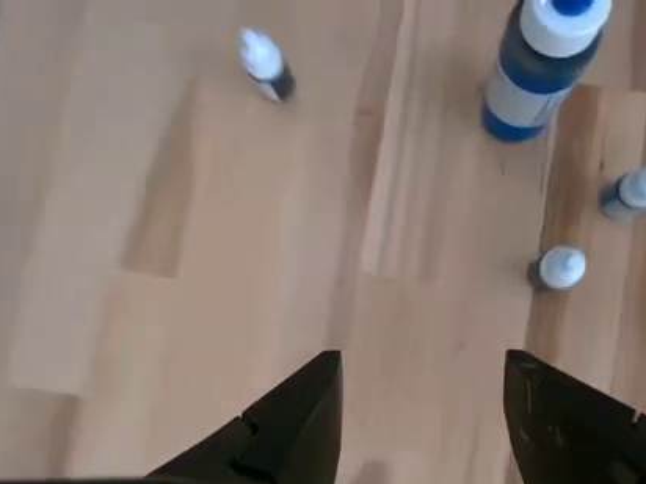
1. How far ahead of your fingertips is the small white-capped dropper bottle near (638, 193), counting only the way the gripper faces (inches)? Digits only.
4.7
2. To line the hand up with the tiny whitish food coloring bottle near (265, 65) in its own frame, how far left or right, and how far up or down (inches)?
2.5 left; 2.7 up
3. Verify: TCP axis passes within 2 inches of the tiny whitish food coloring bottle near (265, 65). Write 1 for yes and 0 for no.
0
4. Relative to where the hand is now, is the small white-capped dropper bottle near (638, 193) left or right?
right
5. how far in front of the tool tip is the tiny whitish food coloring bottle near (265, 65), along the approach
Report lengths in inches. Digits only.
6.2
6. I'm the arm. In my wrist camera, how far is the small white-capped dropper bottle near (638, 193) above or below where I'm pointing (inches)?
0.6 up
